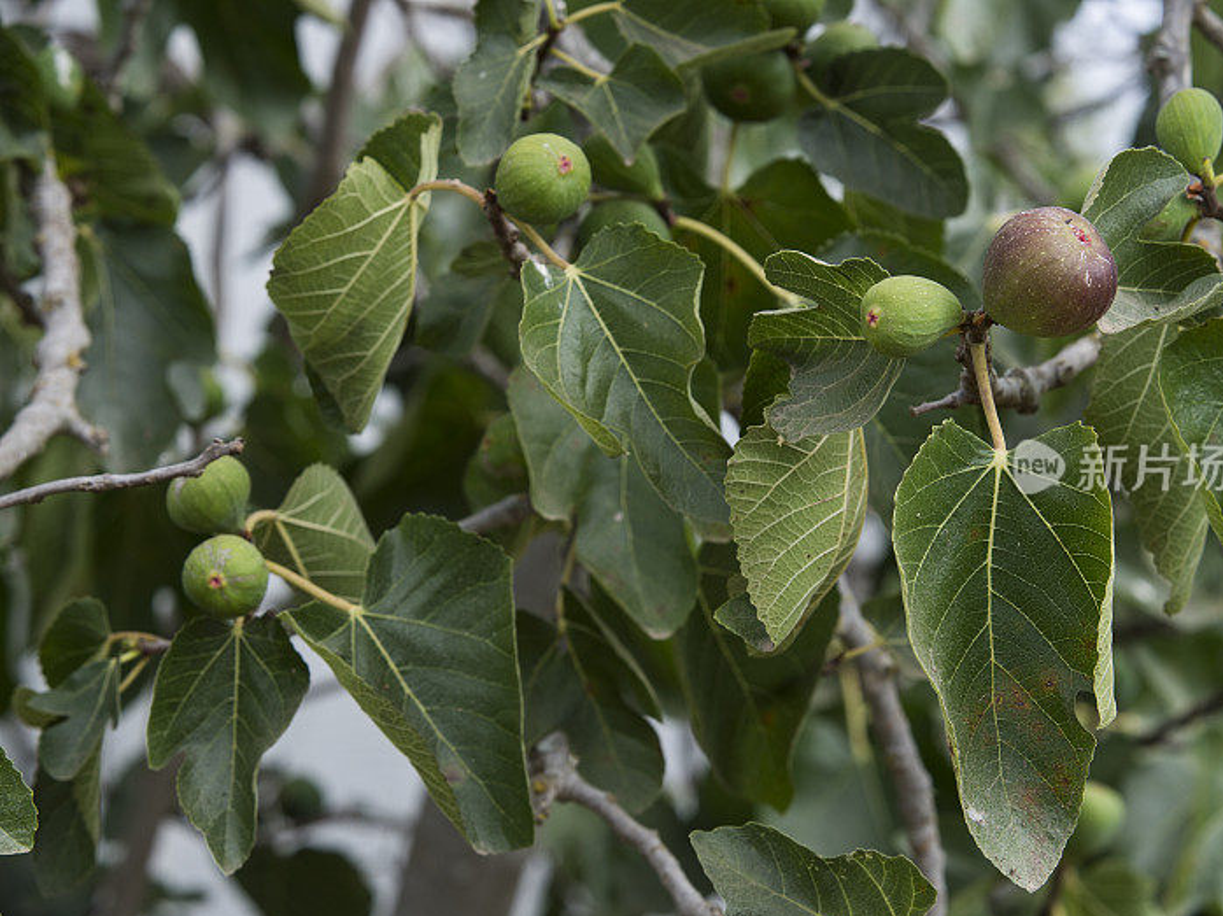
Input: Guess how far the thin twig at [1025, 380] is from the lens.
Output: 0.602 m
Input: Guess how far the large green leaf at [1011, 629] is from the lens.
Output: 0.538 m
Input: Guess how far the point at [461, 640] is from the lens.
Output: 0.611 m
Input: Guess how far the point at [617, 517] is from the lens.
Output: 0.659 m
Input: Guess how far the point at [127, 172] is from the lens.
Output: 0.873 m
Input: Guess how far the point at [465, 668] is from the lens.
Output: 0.608 m
